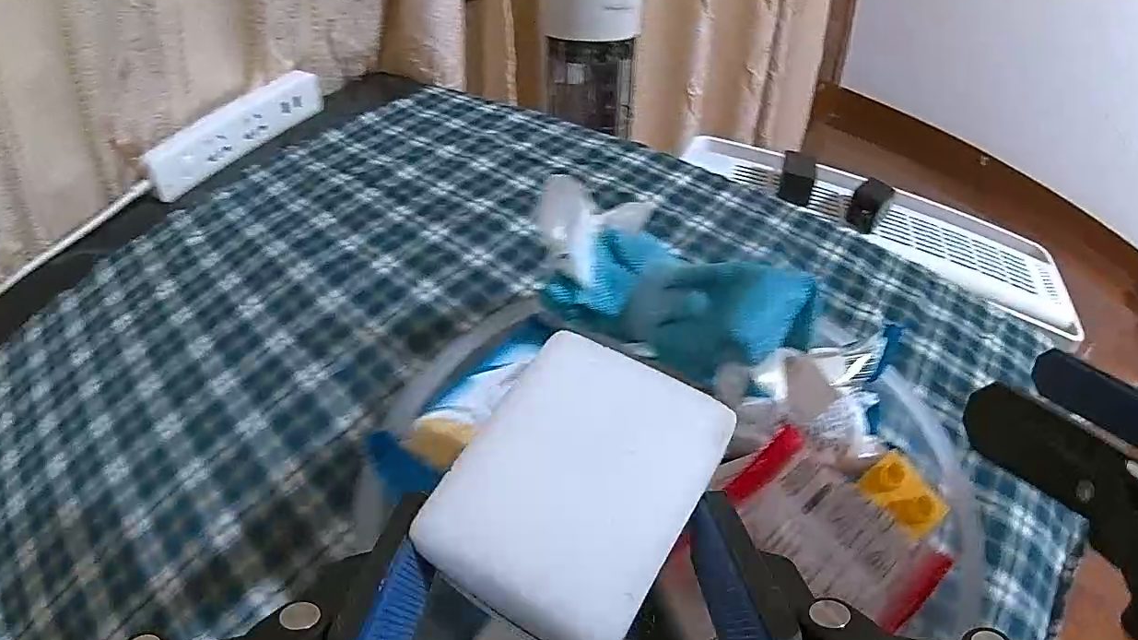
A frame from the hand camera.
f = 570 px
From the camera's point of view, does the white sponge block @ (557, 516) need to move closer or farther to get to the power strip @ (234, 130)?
farther

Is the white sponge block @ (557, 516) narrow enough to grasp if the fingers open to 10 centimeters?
yes

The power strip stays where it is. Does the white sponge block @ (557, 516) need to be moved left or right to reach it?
left

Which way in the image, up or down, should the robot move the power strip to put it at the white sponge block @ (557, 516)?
down

